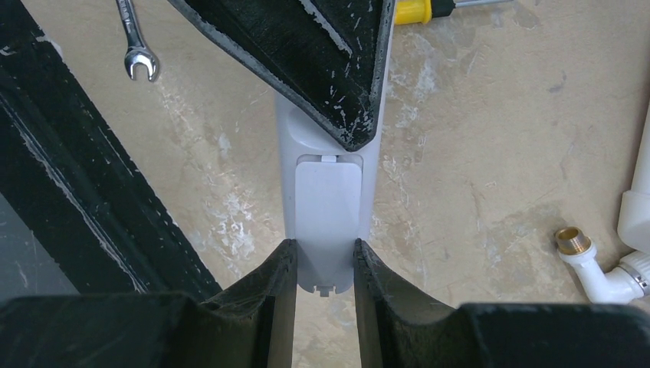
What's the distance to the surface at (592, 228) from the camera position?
29.5 cm.
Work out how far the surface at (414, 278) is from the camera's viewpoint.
30.1 cm.
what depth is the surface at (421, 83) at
26.6 cm.
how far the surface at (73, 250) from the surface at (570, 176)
43.6 cm.
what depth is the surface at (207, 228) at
28.6 cm.
